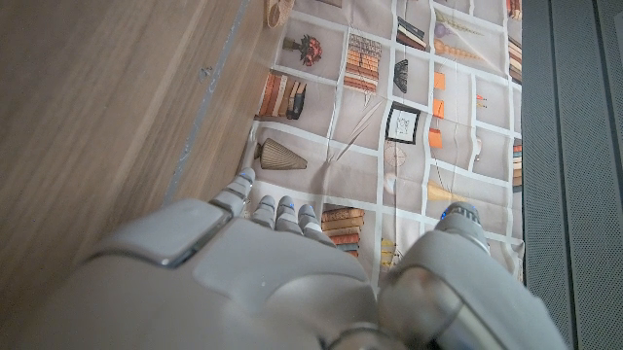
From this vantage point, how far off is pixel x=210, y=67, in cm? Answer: 25.9
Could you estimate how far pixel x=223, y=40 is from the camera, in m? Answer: 0.275
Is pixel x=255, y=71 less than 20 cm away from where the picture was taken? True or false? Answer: false
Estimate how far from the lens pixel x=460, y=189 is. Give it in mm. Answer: 645
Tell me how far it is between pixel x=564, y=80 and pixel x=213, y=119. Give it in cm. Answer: 195.2
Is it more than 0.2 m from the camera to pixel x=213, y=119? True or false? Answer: true
